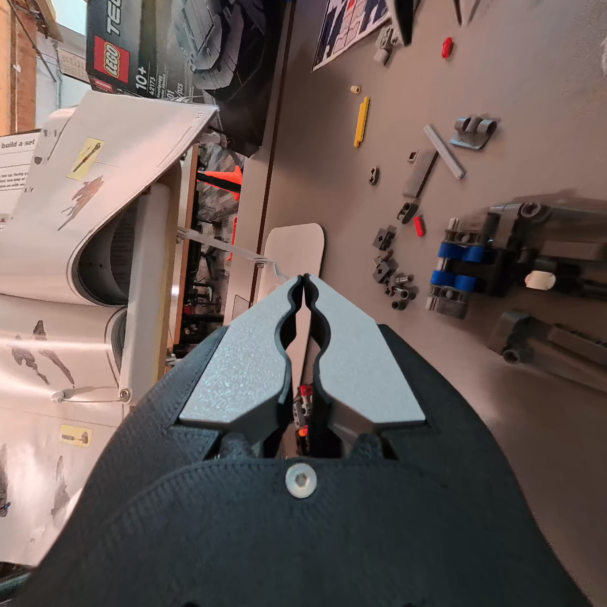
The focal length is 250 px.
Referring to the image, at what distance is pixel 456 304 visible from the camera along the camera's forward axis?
14.5 cm

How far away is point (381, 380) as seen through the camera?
0.243ft

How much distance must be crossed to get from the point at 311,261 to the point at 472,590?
28.5 cm

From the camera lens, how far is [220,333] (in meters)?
0.092

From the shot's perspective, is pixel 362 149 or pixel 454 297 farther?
pixel 362 149

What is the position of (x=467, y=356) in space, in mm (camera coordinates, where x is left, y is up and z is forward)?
(-101, -33, 156)

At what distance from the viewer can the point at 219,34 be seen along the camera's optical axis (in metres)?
0.406

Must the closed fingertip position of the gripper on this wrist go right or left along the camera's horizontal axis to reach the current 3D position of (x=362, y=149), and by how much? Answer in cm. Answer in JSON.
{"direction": "right", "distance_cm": 5.8}

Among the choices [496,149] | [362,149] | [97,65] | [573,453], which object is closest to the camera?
[573,453]

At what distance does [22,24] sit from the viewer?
4414mm

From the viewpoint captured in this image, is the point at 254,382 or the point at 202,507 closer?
the point at 202,507

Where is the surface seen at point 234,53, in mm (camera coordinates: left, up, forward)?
(115, 416, 424)

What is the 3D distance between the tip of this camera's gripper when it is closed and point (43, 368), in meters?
0.285

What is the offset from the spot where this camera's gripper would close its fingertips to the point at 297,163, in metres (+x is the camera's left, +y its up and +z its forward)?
(0.008, 0.184, 0.210)

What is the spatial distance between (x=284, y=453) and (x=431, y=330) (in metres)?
0.253

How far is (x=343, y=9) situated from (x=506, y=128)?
28.6cm

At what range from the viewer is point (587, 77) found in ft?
0.398

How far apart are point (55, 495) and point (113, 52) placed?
54.7 cm

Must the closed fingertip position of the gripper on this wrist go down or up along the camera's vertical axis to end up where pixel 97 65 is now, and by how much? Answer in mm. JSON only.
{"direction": "up", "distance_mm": 315}

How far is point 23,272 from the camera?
22.1 cm

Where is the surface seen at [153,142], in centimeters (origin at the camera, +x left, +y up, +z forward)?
(14.6, 15.7, 24.8)

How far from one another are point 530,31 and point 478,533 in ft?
0.771

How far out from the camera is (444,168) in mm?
178

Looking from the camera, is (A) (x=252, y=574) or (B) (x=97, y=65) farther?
(B) (x=97, y=65)

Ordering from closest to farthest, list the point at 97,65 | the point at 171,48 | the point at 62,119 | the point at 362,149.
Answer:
the point at 362,149 < the point at 62,119 < the point at 97,65 < the point at 171,48

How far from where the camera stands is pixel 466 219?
0.534 feet

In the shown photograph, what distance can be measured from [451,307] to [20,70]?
8315 millimetres
